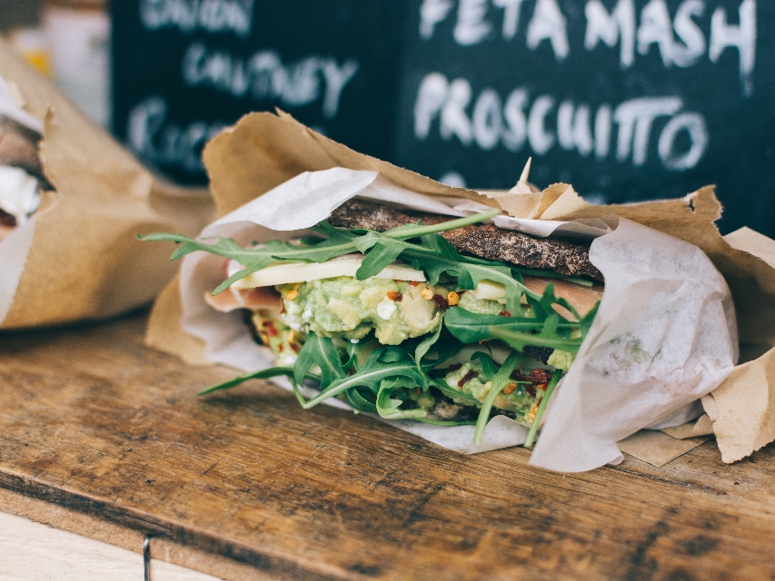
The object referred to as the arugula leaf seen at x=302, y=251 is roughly 120 mm long.
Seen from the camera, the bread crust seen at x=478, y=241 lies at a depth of 260 mm.
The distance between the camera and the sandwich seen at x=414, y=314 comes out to 254 mm.
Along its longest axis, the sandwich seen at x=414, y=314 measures 142 mm.
